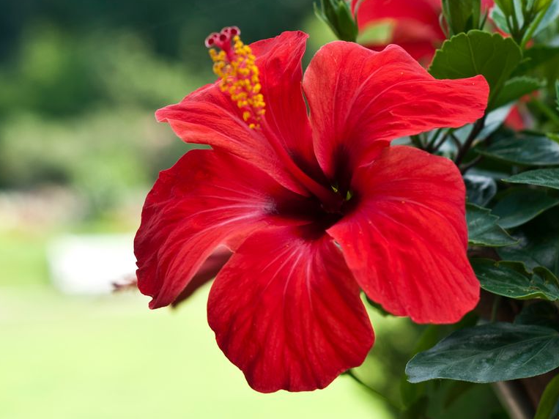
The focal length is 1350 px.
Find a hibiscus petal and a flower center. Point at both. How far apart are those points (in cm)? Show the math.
Hibiscus petal: pixel (379, 102), depth ≈ 46.1 cm
Flower center: pixel (237, 73), depth ≈ 47.9 cm
Gap in the image plane ≈ 5.0 cm
Depth gap = 47.9 - 46.1 = 1.8 cm
Total distance = sqrt(gap in the image plane^2 + depth gap^2) = sqrt(5.0^2 + 1.8^2) = 5.3 cm
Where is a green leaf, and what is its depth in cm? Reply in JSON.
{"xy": [491, 354], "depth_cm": 44.4}
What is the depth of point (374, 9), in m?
0.606
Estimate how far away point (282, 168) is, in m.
0.484
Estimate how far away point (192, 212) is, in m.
0.460
